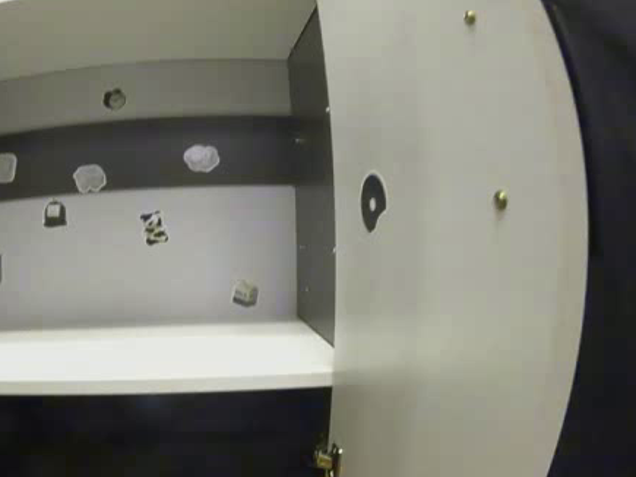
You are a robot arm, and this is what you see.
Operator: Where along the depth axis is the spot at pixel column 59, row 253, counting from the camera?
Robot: 24.5 inches
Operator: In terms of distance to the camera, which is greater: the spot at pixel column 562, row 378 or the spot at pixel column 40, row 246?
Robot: the spot at pixel column 40, row 246
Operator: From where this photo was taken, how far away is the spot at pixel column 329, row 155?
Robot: 20.6 inches
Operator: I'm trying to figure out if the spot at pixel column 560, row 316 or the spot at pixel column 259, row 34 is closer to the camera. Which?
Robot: the spot at pixel column 560, row 316
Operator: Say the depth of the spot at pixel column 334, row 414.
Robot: 16.1 inches
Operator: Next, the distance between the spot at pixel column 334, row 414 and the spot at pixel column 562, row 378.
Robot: 11.4 inches
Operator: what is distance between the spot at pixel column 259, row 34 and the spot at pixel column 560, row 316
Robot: 23.3 inches
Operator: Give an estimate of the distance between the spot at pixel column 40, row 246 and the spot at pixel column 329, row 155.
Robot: 17.7 inches
